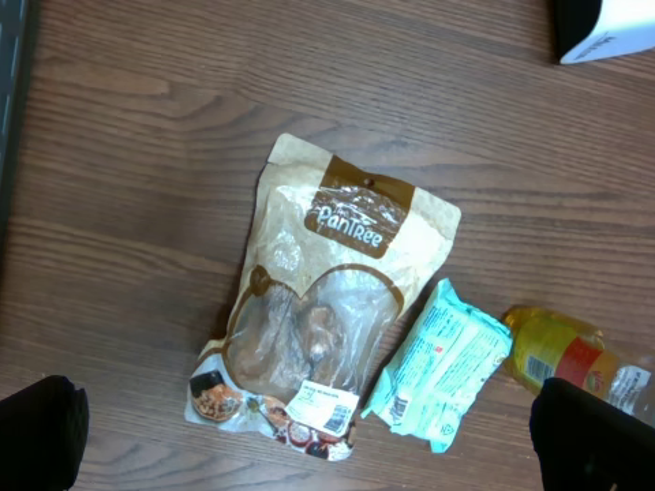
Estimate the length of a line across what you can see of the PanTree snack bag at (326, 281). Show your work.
Physical size ≈ 21.2 cm
Opposite edges: (264, 434), (371, 175)
Size in the image = √((371 − 264)² + (434 − 175)²) = 280 px
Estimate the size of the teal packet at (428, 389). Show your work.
Physical size ≈ 11.6 cm
Opposite edges: (400, 434), (479, 310)
Size in the image = √((479 − 400)² + (434 − 310)²) = 147 px
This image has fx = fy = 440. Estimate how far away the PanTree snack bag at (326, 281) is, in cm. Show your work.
Depth = focal length × physical size ÷ size in the image = 440 × 21.2 ÷ 280 = 33.3 cm
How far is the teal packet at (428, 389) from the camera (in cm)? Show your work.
Depth = focal length × physical size ÷ size in the image = 440 × 11.6 ÷ 147 = 34.7 cm
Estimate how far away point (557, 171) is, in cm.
35.8
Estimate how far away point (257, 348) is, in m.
0.317
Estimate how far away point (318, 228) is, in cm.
32.8
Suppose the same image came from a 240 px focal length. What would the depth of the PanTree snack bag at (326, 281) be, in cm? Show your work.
Depth = focal length × physical size ÷ size in the image = 240 × 21.2 ÷ 280 = 18.2 cm
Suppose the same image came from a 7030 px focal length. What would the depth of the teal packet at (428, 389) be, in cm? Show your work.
Depth = focal length × physical size ÷ size in the image = 7030 × 11.6 ÷ 147 = 554.7 cm
